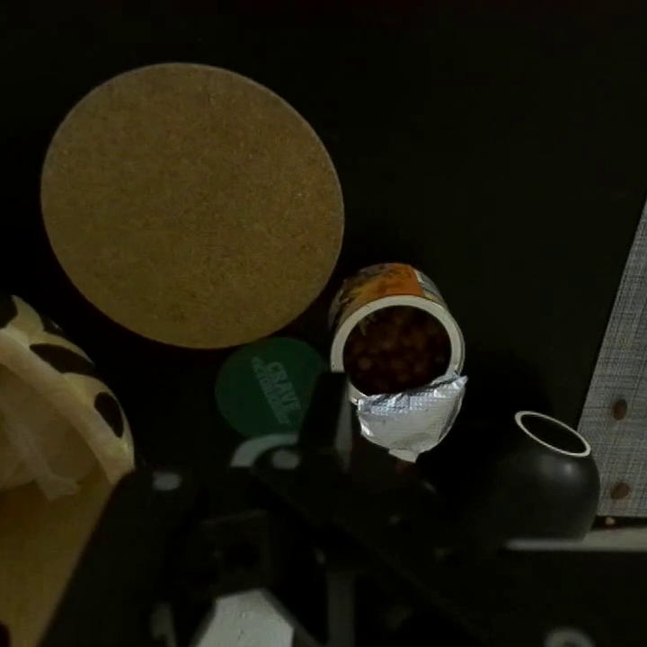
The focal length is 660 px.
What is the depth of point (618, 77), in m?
0.417
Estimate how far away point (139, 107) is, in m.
0.381
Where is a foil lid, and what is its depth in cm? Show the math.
Pixel: (405, 419)
Edges: (362, 435), (458, 409)
Size in pixels = sqrt((458 - 362)^2 + (435 - 409)^2) = 99 px
True size: about 6.3 cm
Depth = focal length * true size / size in pixels = 660 * 6.3 / 99 = 42.0 cm
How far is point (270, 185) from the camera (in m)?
0.408
